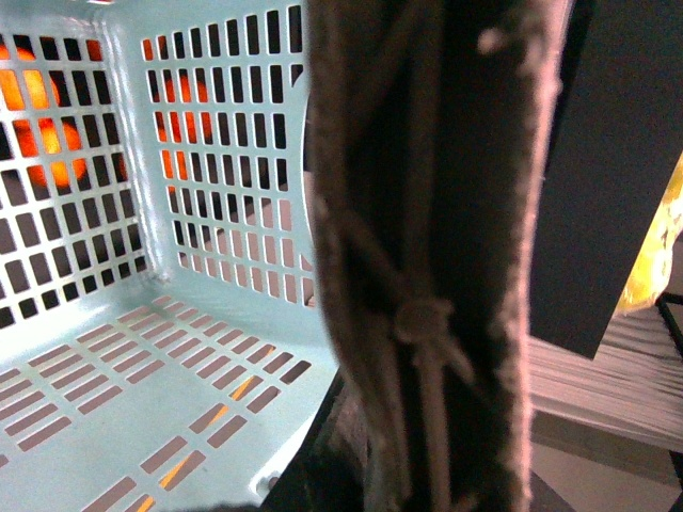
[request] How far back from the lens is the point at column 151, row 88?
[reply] About 30.2 cm
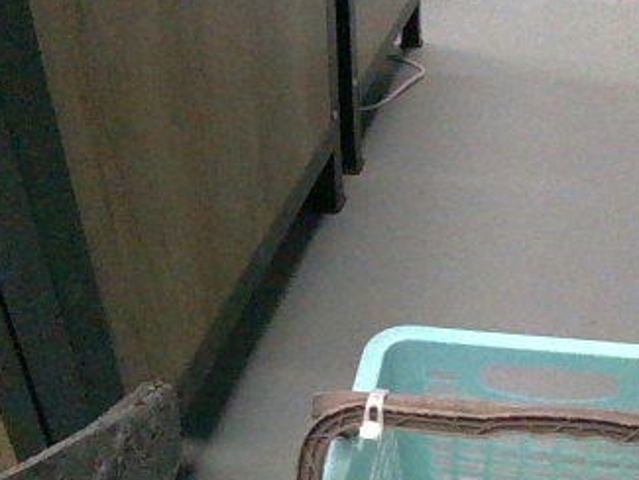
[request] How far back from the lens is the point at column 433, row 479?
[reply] About 63.4 cm
